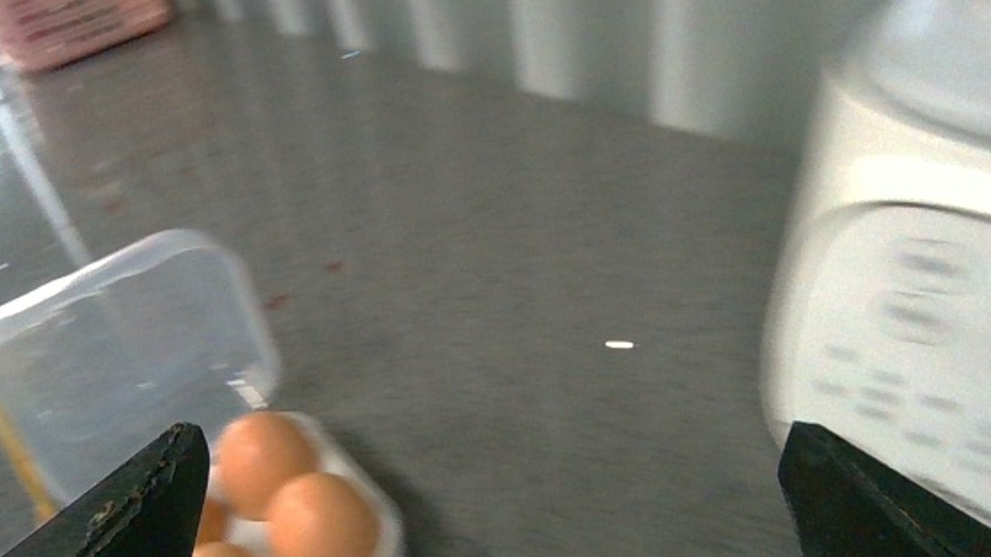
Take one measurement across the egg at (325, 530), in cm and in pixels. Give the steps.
Physical size ≈ 3.8 cm
Endpoints: (276, 556), (371, 508)
Apparent size = √((371 - 276)² + (556 - 508)²) = 106 px
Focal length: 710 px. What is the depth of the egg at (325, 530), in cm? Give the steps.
Distance from the camera = focal length · physical size / apparent size = 710 · 3.8 / 106 = 25.5 cm
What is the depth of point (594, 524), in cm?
29.0
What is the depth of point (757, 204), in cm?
44.9
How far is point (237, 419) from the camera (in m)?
0.326
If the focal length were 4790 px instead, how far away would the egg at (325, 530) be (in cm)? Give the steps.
Distance from the camera = focal length · physical size / apparent size = 4790 · 3.8 / 106 = 171.7 cm
